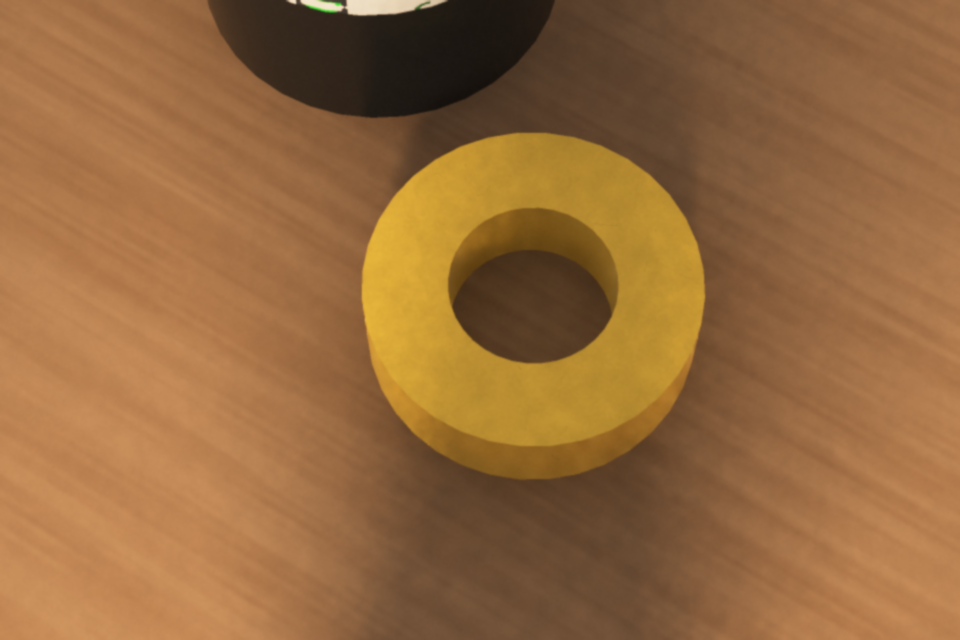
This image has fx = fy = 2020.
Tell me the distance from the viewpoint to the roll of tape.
15.2 inches

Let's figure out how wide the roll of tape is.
2.5 inches

